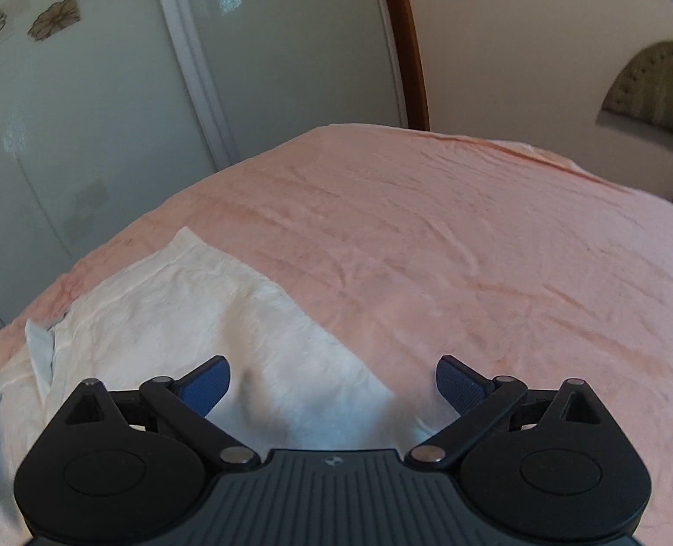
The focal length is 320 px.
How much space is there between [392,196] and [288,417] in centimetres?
23.0

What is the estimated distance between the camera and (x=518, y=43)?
79.2 cm

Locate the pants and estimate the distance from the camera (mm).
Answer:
[197,323], 222 mm

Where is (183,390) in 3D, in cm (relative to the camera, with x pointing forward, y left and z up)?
(9.9, 5.3, -4.1)

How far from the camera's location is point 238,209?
350 millimetres

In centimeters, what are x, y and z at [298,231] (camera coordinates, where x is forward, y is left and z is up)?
(29.3, 3.5, 3.8)

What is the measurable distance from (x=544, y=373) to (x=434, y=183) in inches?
8.79

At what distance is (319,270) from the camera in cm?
24.6

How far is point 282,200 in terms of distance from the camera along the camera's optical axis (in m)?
0.344

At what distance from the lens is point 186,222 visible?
0.358 metres

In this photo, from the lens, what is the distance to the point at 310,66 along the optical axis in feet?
2.969

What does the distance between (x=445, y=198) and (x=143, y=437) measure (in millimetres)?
295

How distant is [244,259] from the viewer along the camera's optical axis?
0.277 meters

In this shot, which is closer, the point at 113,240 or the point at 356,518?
the point at 356,518

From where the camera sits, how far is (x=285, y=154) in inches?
18.17

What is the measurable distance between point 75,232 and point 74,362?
62.6 centimetres

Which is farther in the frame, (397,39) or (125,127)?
(397,39)

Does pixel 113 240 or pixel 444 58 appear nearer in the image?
pixel 113 240
